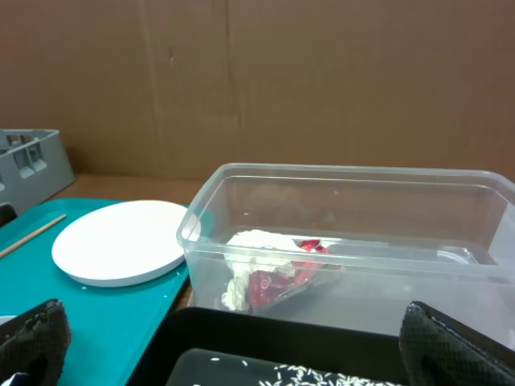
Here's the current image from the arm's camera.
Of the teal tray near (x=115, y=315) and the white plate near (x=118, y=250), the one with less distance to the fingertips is the teal tray.
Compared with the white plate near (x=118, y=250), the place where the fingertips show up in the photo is lower.
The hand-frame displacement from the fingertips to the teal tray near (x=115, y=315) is 0.121 m left, 0.190 m down and 0.195 m forward.
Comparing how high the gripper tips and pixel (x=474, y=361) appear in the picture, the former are higher.
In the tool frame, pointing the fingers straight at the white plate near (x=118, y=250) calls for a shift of 0.149 m left and 0.184 m down.
